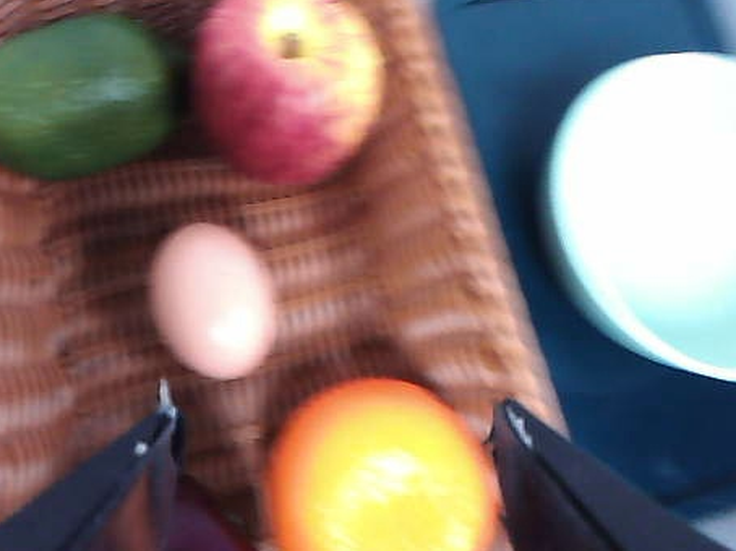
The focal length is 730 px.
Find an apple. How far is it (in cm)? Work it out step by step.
Pixel: (286, 80)
Opposite edges: (193, 85), (381, 85)
Span in the image = 381 − 193 = 188 px
True span ≈ 7.0 cm
Depth = focal length × true span ÷ span in the image = 730 × 7.0 ÷ 188 = 27.2 cm
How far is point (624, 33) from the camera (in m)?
0.386
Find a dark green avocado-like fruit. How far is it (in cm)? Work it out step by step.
Pixel: (70, 99)
Opposite edges: (44, 26), (92, 172)
Span in the image = √((92 − 44)² + (172 − 26)²) = 154 px
True span ≈ 5.5 cm
Depth = focal length × true span ÷ span in the image = 730 × 5.5 ÷ 154 = 26.1 cm
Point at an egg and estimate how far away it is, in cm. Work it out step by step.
Pixel: (211, 289)
Opposite edges: (213, 226), (213, 376)
Span in the image = 376 − 226 = 150 px
True span ≈ 5.6 cm
Depth = focal length × true span ÷ span in the image = 730 × 5.6 ÷ 150 = 27.3 cm
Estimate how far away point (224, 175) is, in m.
0.320
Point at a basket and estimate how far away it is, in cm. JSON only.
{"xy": [44, 354], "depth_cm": 28.0}
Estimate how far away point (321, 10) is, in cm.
27.4
